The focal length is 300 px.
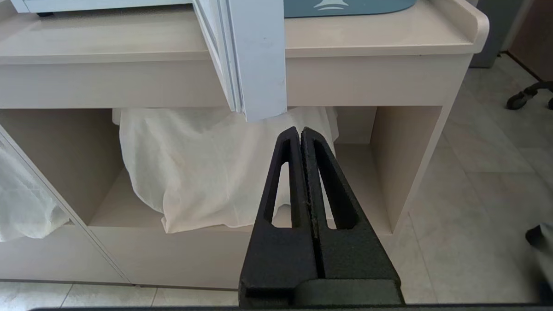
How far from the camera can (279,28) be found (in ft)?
0.742

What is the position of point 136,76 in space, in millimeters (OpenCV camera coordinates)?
(-221, -124, 472)

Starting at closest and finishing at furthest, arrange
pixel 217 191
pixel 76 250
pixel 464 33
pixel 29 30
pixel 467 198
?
pixel 464 33 → pixel 29 30 → pixel 217 191 → pixel 76 250 → pixel 467 198

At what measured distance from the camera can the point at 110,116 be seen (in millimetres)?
900

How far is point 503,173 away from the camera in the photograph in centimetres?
140.0

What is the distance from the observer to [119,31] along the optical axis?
1.646 feet

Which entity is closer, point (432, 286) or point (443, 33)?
point (443, 33)

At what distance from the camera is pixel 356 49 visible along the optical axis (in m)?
0.421

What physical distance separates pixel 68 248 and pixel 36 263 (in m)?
0.206

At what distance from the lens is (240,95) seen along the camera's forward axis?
0.832ft

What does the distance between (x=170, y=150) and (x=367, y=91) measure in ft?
1.543

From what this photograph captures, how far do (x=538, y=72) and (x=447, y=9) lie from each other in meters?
2.180

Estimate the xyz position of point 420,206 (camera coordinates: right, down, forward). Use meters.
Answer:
(0.609, 0.216, 1.277)

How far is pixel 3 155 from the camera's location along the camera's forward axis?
2.556 feet

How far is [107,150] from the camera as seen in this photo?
89.0 cm

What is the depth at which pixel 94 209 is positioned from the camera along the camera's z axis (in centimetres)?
84.1

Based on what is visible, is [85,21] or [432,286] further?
[432,286]

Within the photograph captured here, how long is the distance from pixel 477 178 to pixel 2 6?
171.0 cm

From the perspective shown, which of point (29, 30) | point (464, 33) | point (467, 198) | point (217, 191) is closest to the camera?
point (464, 33)

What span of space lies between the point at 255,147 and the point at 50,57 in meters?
0.392

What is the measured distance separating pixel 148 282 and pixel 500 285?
1232 millimetres

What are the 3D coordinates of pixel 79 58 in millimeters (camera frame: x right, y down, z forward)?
(-297, -146, 451)

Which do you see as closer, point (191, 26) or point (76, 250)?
point (191, 26)
